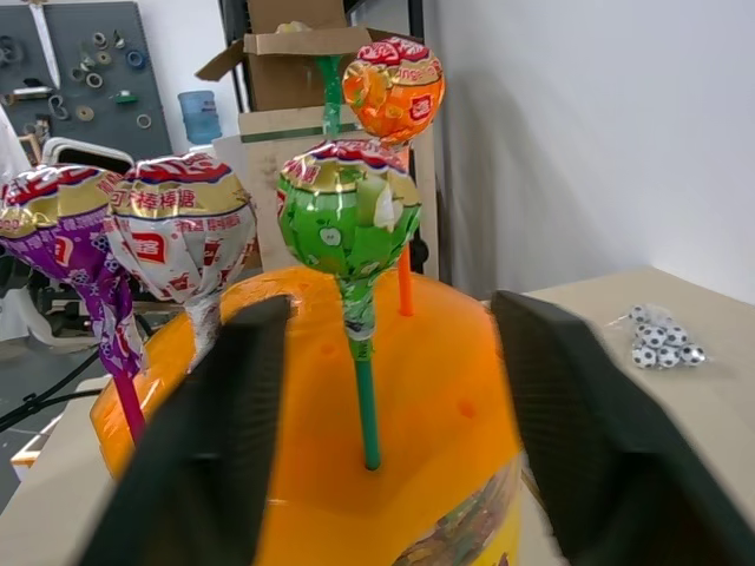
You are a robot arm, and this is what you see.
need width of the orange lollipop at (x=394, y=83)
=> 0.032 metres
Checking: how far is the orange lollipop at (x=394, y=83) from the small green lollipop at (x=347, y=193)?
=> 0.064 metres
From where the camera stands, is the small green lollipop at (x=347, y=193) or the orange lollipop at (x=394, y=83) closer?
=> the small green lollipop
